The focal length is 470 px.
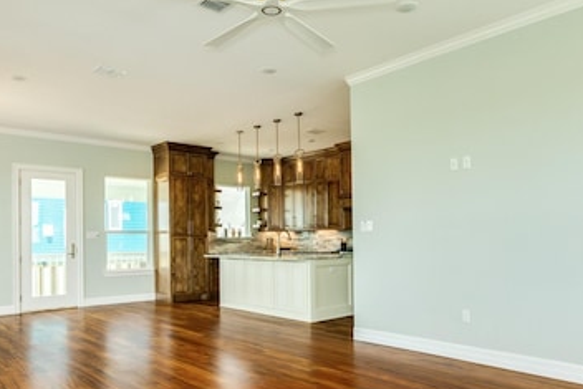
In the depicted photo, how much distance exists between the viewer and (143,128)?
302 inches

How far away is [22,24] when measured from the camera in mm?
4005

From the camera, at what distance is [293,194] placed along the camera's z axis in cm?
973

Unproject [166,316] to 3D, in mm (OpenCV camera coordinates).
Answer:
(-1858, 1844, 6948)

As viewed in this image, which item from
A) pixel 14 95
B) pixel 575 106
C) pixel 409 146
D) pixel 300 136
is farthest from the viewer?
pixel 300 136

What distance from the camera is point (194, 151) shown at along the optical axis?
29.8 ft

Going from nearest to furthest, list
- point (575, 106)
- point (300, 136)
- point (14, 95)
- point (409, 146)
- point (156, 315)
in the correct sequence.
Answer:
point (575, 106) → point (409, 146) → point (14, 95) → point (156, 315) → point (300, 136)

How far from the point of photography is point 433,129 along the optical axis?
4.56 m

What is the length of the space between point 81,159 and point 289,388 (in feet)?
20.8

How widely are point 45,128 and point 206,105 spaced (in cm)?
302

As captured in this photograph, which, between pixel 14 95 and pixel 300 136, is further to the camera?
pixel 300 136

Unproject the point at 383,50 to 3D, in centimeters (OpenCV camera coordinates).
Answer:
(88, -135, 459)

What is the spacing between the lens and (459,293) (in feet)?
13.8

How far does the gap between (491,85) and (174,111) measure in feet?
13.9

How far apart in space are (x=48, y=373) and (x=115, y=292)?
179 inches

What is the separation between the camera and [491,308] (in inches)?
156

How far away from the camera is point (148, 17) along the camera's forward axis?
12.7 feet

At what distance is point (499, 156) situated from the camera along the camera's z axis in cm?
404

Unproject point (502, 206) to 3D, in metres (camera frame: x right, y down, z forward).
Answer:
(1.80, 0.11, 3.98)

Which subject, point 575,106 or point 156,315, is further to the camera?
point 156,315

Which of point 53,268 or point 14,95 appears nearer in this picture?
point 14,95

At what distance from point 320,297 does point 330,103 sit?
8.69 feet

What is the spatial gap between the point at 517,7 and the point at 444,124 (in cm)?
111
